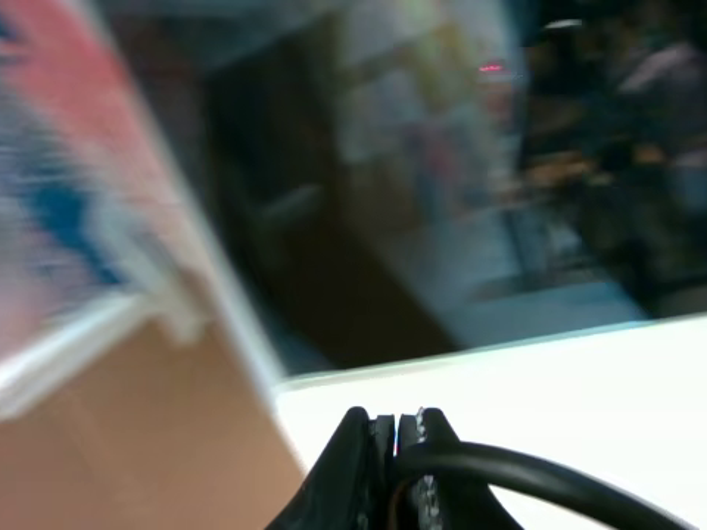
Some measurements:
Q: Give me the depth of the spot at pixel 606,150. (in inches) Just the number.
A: 20.4
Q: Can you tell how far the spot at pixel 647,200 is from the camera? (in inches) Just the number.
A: 20.4
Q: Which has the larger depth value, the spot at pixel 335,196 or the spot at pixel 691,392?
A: spot at pixel 335,196
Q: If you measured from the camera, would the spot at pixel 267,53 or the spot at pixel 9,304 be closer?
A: spot at pixel 9,304
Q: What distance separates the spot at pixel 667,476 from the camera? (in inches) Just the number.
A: 20.8
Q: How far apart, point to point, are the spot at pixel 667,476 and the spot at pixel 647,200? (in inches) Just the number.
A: 12.8
